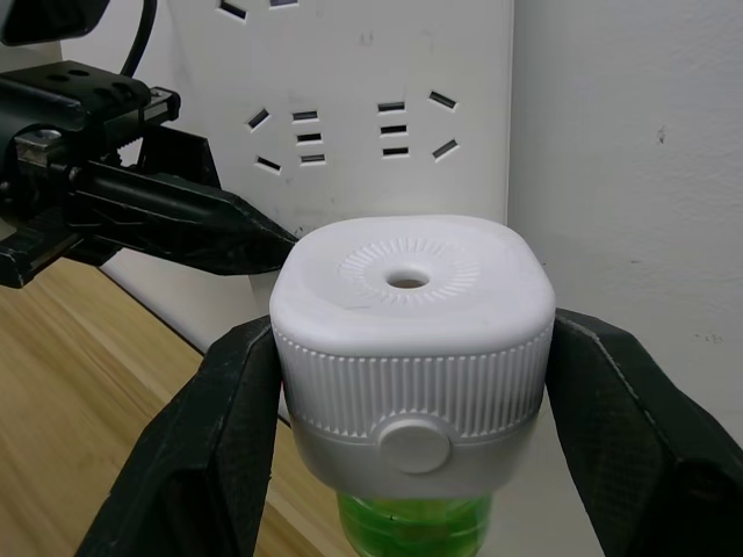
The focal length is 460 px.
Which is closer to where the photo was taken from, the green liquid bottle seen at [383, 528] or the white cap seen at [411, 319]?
The white cap.
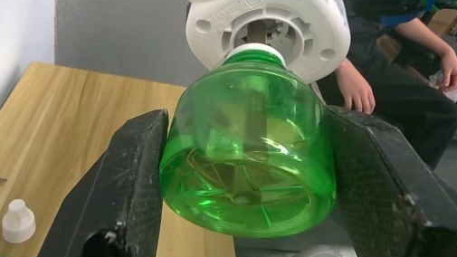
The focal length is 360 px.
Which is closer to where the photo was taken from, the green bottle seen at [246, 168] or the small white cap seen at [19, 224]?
The green bottle.
